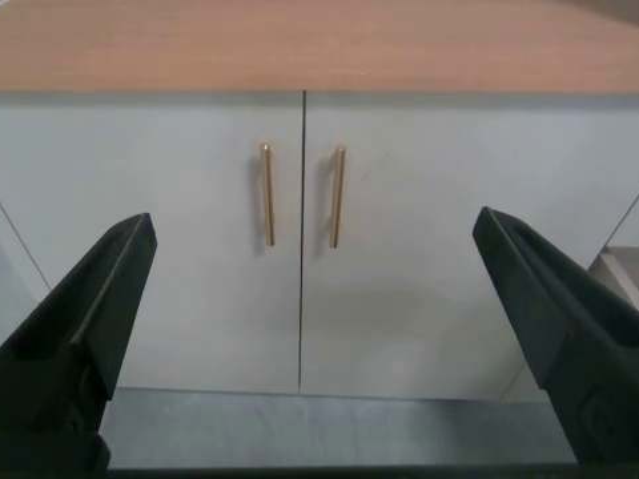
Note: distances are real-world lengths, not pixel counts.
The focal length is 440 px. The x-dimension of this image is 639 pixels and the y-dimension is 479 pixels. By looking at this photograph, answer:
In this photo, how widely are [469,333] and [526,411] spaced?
40.1 cm

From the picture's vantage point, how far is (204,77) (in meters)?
0.40

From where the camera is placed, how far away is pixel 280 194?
0.51 m

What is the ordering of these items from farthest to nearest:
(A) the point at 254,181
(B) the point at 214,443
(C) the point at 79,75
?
(B) the point at 214,443, (A) the point at 254,181, (C) the point at 79,75

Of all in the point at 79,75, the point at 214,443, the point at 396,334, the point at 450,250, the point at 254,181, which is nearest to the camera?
the point at 79,75

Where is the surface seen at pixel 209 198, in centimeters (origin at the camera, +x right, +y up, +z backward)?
(-13.3, 4.9, -51.1)

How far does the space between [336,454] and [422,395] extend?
215 millimetres

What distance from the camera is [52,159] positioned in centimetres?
46.4

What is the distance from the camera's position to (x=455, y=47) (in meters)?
0.47

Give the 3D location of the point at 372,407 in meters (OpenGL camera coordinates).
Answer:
(0.112, -0.371, -0.964)

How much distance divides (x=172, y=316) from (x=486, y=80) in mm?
539

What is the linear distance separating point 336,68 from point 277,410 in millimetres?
760

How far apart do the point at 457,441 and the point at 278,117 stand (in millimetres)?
811

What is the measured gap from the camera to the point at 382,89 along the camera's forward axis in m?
0.41

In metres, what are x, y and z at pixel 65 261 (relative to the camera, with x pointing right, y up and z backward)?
(-0.367, -0.032, -0.594)

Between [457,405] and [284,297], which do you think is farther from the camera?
[457,405]

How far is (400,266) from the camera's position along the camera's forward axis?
610 millimetres

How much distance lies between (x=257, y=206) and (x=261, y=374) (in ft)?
1.33

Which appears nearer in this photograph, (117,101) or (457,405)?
(117,101)

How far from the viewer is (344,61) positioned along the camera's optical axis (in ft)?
1.38

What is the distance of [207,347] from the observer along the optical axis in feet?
2.42

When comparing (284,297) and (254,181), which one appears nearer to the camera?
(254,181)

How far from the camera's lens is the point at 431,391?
34.43 inches
